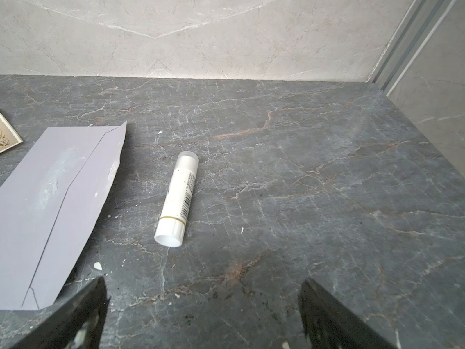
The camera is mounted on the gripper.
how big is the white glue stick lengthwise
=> 0.098 m, roughly.
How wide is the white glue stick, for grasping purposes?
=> I'd say 0.024 m.
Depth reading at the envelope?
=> Estimated at 0.173 m.
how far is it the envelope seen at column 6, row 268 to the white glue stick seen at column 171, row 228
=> I'd say 0.151 m.
